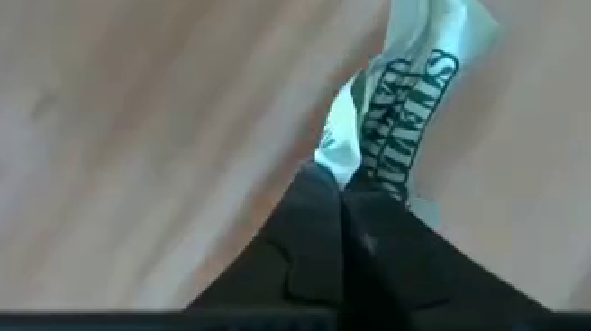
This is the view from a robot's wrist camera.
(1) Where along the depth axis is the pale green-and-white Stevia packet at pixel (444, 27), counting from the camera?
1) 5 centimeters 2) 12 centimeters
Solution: 2
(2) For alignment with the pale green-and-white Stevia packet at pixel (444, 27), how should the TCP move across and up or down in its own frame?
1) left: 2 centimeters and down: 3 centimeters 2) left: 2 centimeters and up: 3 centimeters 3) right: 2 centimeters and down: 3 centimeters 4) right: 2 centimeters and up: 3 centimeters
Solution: 4
